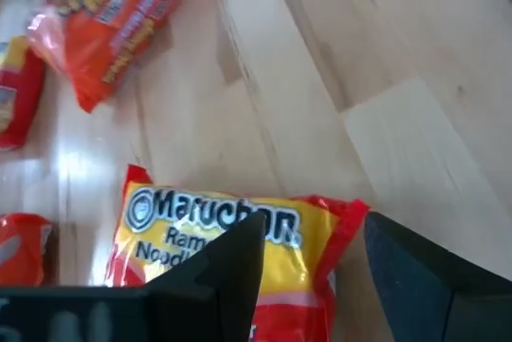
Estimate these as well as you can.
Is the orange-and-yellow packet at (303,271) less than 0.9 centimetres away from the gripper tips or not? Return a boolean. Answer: false
